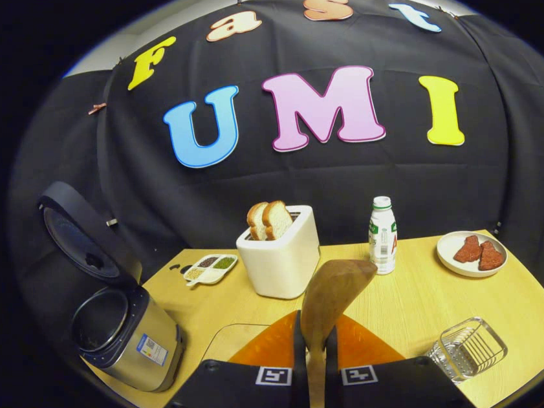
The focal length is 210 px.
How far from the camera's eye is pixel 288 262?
399 mm

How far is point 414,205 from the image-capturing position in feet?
2.03

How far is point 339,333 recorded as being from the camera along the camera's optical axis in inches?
3.49

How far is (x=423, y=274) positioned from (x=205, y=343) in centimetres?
52.1

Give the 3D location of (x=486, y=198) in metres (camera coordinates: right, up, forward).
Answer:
(0.859, 0.055, 0.515)

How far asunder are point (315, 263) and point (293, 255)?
15.0 centimetres

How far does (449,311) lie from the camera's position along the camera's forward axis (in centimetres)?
23.6

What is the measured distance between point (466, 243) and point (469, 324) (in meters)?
0.31

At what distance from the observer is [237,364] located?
0.199 feet

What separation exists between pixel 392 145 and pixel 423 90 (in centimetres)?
29.1

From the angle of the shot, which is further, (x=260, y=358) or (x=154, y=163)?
(x=154, y=163)

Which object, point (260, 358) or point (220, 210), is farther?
point (220, 210)

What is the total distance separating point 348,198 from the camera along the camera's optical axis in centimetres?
67.7

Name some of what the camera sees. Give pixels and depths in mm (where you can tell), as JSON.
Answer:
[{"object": "clear shallow container", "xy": [226, 341]}, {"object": "small divided dish", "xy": [210, 267], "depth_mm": 608}, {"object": "cooker", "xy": [125, 334]}, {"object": "plate", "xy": [454, 247], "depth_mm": 406}, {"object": "wooden table", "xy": [415, 299], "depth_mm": 309}, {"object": "white toaster", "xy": [283, 254], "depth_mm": 391}]

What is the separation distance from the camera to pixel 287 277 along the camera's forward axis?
40.7 cm

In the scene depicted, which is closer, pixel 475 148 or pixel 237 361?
pixel 237 361

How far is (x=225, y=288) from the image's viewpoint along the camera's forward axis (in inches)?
20.37

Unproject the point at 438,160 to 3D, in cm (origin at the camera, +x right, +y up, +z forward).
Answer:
(56.6, 19.5, 54.9)
